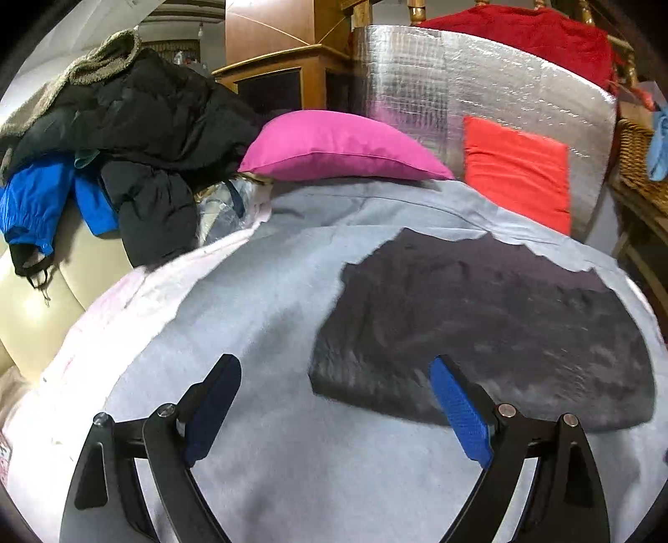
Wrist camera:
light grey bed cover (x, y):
(x=259, y=317)
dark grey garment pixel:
(x=493, y=329)
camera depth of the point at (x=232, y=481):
16.4 centimetres.
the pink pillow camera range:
40.5 centimetres.
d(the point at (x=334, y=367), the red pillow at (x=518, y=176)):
78.7 centimetres.
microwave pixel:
Not in frame.
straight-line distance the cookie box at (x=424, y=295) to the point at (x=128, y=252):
No cookie box visible.
